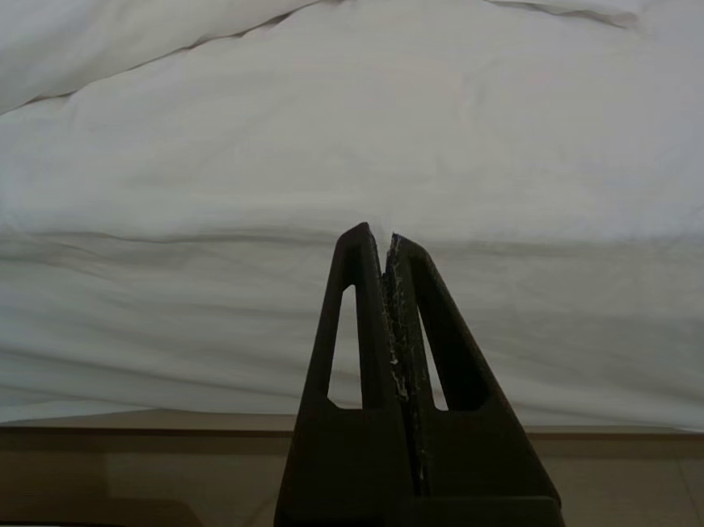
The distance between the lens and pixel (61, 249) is 342 mm.
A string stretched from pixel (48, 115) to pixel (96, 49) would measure 55 mm.
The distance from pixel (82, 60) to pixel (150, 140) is 77 mm.
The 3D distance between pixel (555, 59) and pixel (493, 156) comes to 119 mm.
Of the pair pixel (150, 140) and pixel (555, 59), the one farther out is pixel (555, 59).
